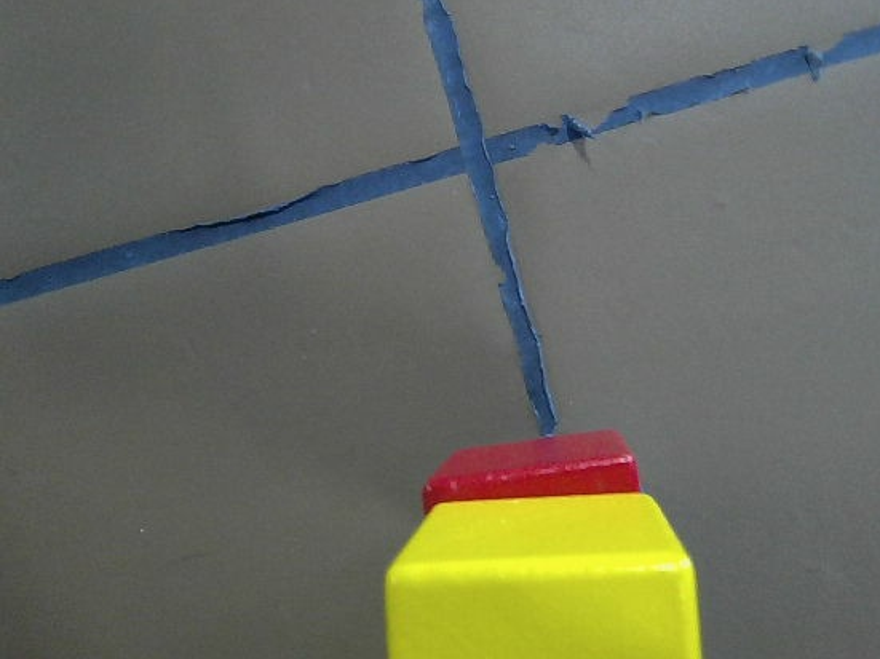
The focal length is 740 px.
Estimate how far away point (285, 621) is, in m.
0.271
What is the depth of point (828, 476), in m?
0.262
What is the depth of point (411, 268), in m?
0.274
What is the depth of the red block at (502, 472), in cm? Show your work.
Physical size ≈ 4.8 cm
Endpoints: (429, 480), (633, 459)
Size in the image = sqrt((633 - 429)^2 + (480 - 459)^2) = 205 px
Depth = focal length * physical size / size in the image = 740 * 4.8 / 205 = 17.3 cm
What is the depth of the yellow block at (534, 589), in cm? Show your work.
Physical size ≈ 5.0 cm
Endpoints: (387, 589), (695, 589)
Size in the image = 695 - 387 = 308 px
Depth = focal length * physical size / size in the image = 740 * 5.0 / 308 = 12.0 cm
